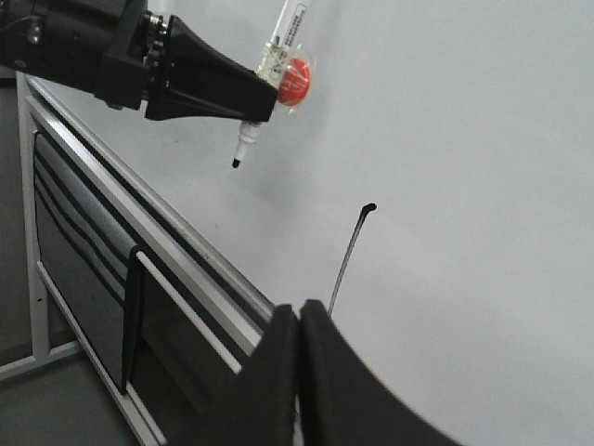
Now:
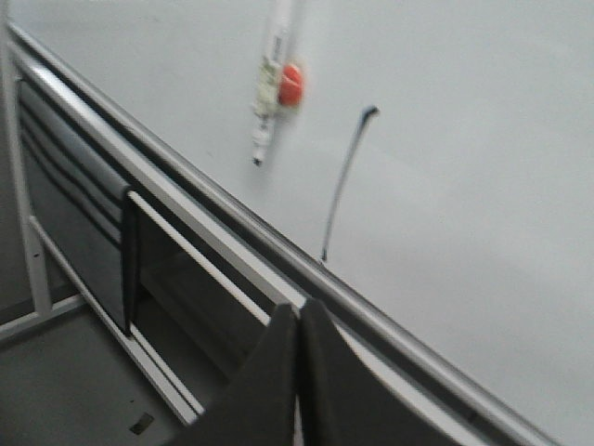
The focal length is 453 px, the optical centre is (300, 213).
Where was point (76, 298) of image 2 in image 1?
[74, 345]
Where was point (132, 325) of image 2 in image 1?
[128, 384]
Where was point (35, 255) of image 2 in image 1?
[39, 300]
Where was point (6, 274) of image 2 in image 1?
[8, 317]
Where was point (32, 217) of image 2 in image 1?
[40, 263]
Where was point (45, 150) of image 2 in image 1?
[57, 201]
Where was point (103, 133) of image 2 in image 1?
[115, 194]
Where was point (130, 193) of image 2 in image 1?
[138, 254]
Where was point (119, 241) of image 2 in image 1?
[123, 298]
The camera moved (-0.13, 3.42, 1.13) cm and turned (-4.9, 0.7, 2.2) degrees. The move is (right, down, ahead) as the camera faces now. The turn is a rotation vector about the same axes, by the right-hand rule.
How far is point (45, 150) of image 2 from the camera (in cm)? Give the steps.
Match in image 1: (57, 201)
Lens distortion: small
With the camera's turn undone = (57, 201) rotated by (4.9, -0.7, -2.2) degrees = (48, 171)
Parallax in y = 171 - 150 = 21 px
Pixels from centre = 171 - 213 = -42 px
Depth = (focal length × move down - pixels from centre × move ahead) / parallax = (453 × 3.42 - (-42) × 1.13) / 21 = (1549.26 - (-47.46)) / 21 = 1596.72 / 21 = 76.0 cm
